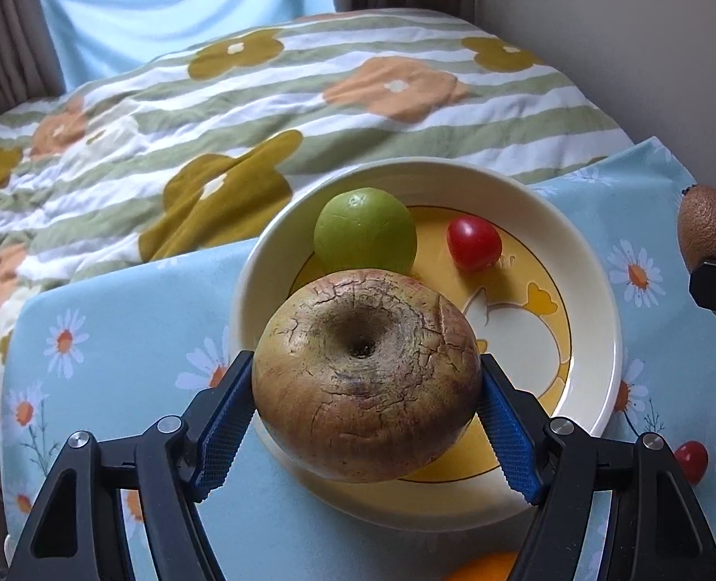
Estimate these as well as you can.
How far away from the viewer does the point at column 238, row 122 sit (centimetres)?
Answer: roughly 56.6 cm
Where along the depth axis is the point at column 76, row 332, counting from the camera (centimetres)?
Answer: roughly 18.7 cm
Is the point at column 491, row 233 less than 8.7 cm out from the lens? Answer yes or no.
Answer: no
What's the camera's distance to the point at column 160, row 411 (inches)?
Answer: roughly 6.5 in
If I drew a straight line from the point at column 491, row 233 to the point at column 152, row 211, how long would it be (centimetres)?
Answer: roughly 52.7 cm
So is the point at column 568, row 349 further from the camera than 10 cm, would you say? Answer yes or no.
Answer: yes
